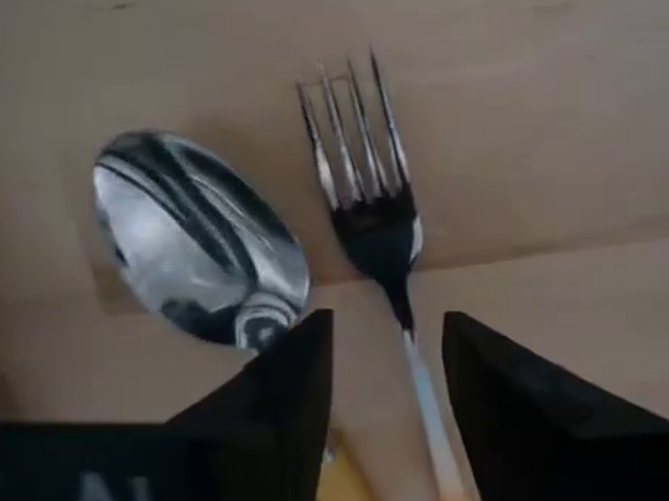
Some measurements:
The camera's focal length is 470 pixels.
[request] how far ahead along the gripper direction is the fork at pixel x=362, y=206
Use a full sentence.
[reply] In the pointing direction, the distance still to close between the jaws and the fork at pixel x=362, y=206 is 17 mm.
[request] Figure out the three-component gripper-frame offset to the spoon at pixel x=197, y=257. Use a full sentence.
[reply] The move that takes the tool tip to the spoon at pixel x=197, y=257, in its own frame, is 46 mm to the left, 17 mm up and 6 mm forward.
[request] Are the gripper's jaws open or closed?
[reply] Open
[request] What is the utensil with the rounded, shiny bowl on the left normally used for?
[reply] It is normally used for scooping up and eating food such as soup.
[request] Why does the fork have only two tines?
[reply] The fork actually has four tines, not two.
